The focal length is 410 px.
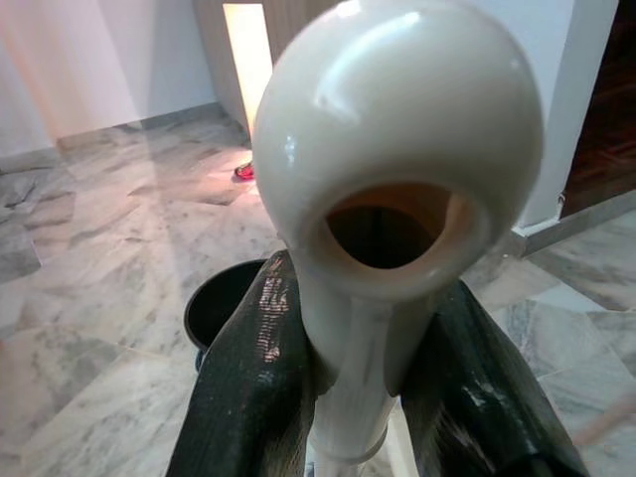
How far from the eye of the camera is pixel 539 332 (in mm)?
1008

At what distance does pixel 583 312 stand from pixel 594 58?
0.63 meters

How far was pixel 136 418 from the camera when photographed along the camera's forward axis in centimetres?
94.6

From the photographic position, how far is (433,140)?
55 mm

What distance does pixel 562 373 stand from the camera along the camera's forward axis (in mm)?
917

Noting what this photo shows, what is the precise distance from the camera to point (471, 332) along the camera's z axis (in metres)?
0.06

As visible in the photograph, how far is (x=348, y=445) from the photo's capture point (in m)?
0.10

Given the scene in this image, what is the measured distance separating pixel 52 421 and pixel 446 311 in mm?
1189

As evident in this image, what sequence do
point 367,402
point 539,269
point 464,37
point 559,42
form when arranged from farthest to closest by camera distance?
point 539,269, point 559,42, point 367,402, point 464,37

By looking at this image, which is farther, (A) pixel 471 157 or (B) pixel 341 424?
(B) pixel 341 424

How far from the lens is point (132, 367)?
106.6cm

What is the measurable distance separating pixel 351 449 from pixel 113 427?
104.2 centimetres

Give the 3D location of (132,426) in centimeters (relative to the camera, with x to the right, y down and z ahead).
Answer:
(-43.6, 43.6, 93.1)

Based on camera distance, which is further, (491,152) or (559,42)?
(559,42)

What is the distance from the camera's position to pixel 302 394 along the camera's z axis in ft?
0.20

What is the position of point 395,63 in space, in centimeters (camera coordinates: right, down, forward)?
(1.0, -2.3, 5.4)

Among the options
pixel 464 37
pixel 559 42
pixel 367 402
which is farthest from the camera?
pixel 559 42

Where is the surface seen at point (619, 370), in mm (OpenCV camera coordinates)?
(669, 298, 909)

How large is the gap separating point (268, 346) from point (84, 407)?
1152 millimetres

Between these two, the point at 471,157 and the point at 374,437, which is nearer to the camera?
the point at 471,157

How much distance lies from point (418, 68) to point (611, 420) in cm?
105.4

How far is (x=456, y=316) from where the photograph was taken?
0.07 m

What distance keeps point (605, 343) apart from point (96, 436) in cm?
120.9
